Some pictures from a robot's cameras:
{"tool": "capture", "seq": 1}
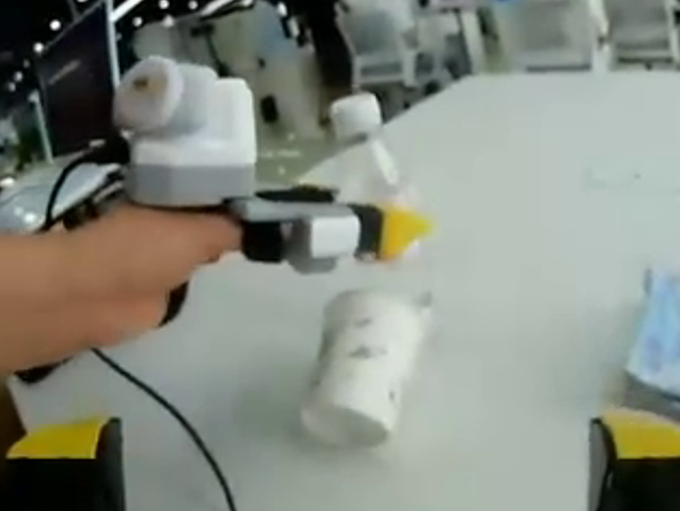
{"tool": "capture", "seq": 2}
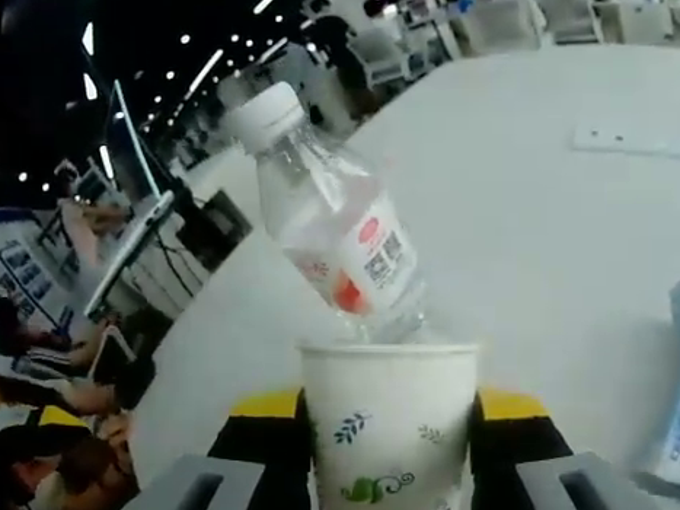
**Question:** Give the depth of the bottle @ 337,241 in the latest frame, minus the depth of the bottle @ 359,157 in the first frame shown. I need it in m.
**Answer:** -0.181 m

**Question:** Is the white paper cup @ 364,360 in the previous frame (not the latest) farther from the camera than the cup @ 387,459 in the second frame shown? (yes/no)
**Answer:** Yes

